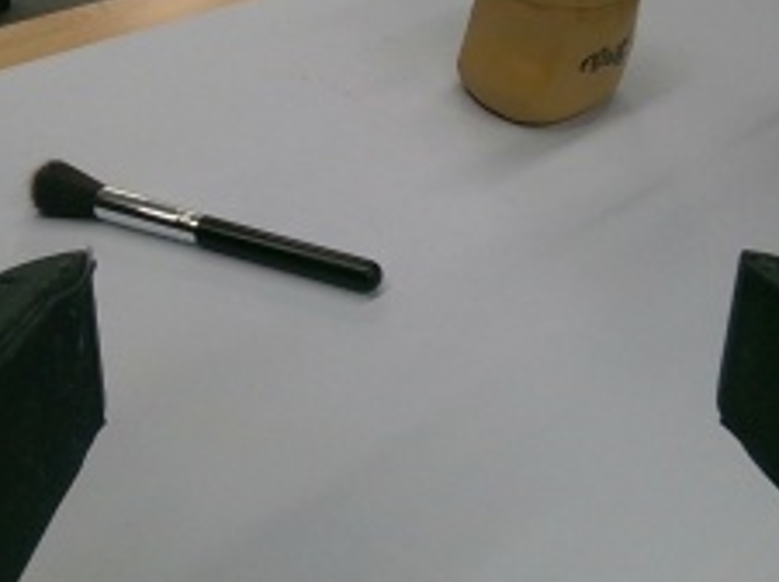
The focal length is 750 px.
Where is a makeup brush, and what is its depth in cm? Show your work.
Position in the image: (70, 195)
Endpoints: (32, 182), (372, 290)
Size in pixels = √((372 − 32)² + (290 − 182)²) = 357 px
Actual size ≈ 14.5 cm
Depth = focal length × actual size / size in pixels = 750 × 14.5 / 357 = 30.5 cm
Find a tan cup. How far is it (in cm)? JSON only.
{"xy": [548, 32], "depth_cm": 33.2}
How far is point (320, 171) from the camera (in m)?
0.336
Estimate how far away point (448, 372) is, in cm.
25.3
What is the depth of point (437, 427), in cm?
23.7
